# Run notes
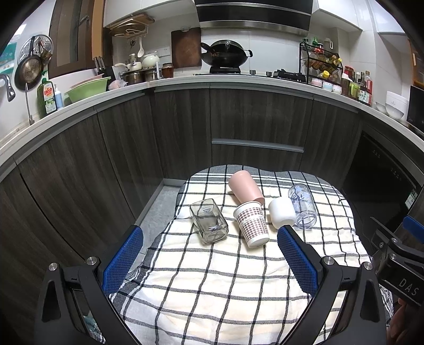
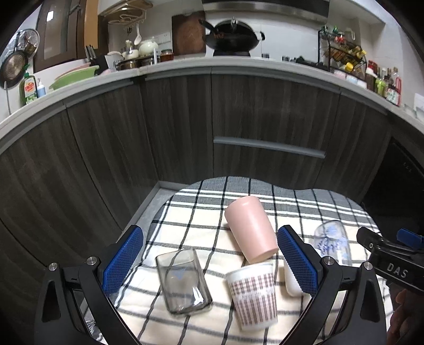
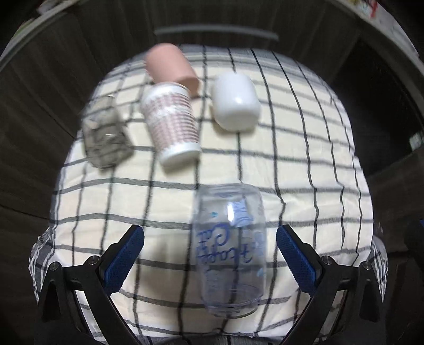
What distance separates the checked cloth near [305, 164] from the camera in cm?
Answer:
21.9 centimeters.
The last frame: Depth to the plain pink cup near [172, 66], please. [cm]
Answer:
20.1 centimeters.
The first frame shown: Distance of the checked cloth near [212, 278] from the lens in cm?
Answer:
29.2 centimeters.
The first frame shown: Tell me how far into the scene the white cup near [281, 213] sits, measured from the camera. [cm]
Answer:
36.3 centimeters.
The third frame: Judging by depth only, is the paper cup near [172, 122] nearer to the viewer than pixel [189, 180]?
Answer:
Yes.
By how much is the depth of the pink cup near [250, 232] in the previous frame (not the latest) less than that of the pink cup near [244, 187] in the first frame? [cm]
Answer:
19.2 centimeters.
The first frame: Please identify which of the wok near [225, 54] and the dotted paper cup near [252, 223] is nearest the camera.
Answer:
The dotted paper cup.
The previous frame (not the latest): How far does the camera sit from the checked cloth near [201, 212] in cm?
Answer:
35.8 centimeters.
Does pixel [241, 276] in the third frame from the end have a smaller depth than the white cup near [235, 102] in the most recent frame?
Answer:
No.
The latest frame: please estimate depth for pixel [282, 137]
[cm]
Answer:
23.3 centimeters.
